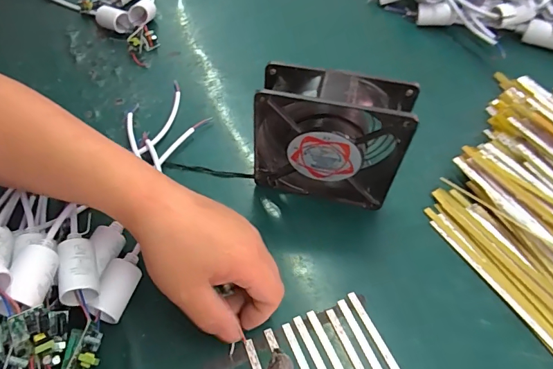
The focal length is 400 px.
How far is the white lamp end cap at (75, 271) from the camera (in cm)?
29.9
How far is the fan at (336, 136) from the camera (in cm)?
34.5
